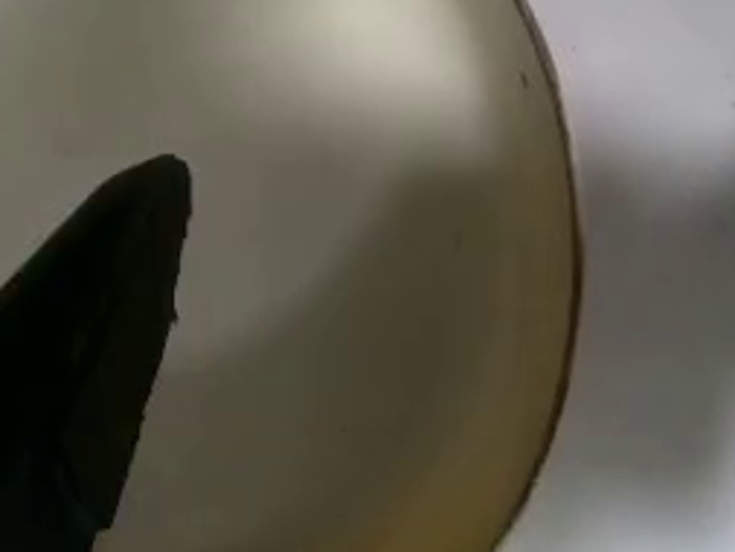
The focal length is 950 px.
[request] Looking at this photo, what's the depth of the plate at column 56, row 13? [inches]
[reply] 7.2 inches from the camera.
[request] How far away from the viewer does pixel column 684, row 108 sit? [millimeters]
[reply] Its depth is about 157 millimeters.
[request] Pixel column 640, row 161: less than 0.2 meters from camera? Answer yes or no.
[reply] yes
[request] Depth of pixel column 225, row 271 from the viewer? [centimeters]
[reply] The depth is 18.3 centimeters.
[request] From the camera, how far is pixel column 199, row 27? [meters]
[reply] Maybe 0.180 meters.
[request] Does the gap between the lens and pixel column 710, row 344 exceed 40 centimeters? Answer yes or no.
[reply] no
